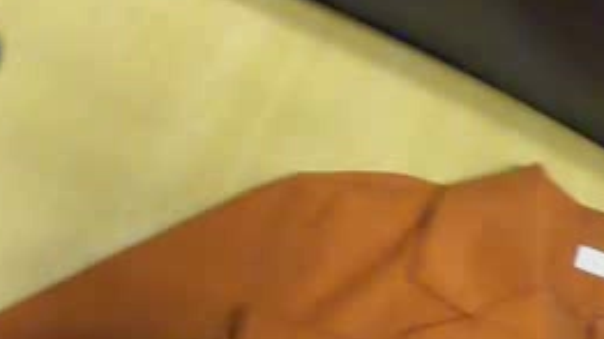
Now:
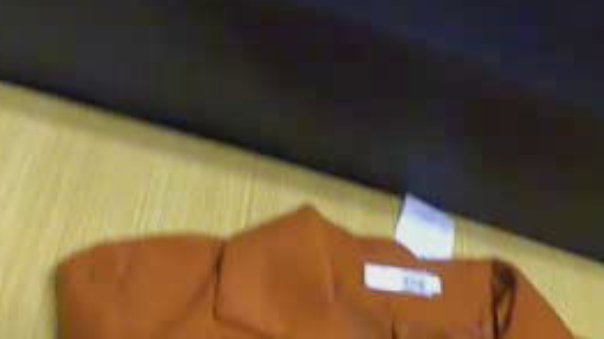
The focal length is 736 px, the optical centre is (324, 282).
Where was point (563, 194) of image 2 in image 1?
out of view
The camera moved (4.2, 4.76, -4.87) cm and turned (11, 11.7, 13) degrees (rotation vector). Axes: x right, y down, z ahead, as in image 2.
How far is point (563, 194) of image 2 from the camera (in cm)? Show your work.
Match in image 1: out of view, so can't triangulate
Depth by eye ~ 49.3 cm
